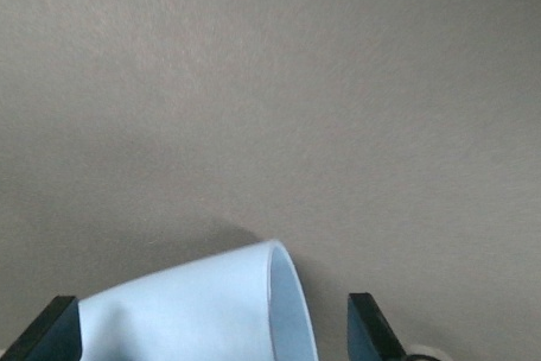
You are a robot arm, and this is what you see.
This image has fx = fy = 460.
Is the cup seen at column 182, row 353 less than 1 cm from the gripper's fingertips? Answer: no
